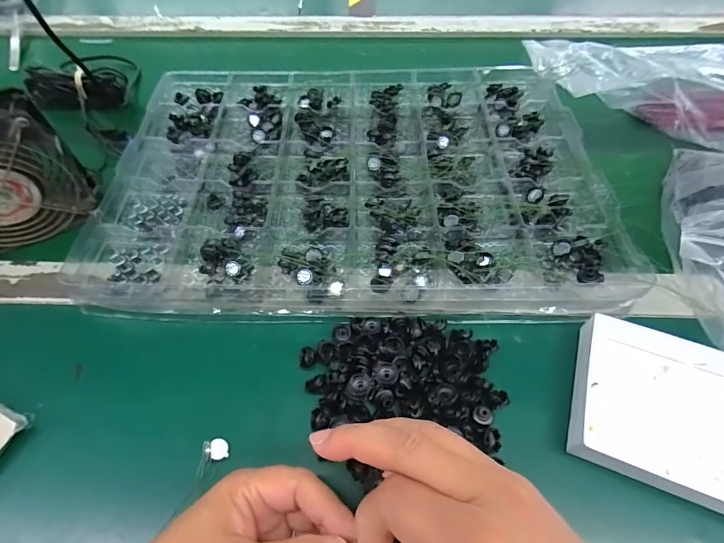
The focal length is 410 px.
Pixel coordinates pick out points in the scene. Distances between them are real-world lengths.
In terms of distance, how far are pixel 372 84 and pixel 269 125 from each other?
0.132m

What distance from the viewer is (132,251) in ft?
1.117

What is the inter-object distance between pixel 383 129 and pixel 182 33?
389 millimetres

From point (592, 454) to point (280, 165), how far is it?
0.340m

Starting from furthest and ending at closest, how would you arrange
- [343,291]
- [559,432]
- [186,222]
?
[186,222]
[343,291]
[559,432]

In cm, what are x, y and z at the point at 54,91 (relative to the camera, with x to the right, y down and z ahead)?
(-38.9, -22.8, 50.9)

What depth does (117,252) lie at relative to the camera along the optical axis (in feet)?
1.107

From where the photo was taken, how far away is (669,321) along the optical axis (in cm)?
32.3

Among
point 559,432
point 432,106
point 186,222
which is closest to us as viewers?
point 559,432

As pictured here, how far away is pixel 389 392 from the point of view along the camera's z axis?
0.284 meters

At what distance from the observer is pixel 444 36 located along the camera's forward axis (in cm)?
58.8

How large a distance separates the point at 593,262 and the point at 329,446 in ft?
0.839

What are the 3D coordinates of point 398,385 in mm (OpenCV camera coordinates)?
(25, 80, 287)

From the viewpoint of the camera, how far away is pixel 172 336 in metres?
0.321

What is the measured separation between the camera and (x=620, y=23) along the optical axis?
601mm

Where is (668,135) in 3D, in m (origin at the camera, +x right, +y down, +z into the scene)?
(0.348, -0.154, 0.477)

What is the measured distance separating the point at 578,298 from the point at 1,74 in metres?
1.012

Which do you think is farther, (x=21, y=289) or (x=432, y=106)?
(x=432, y=106)

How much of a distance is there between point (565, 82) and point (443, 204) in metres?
0.228

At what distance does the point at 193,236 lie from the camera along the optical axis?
0.348 meters

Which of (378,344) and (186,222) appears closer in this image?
(378,344)

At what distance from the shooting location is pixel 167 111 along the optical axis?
0.448 metres

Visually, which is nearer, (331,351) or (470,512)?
(470,512)
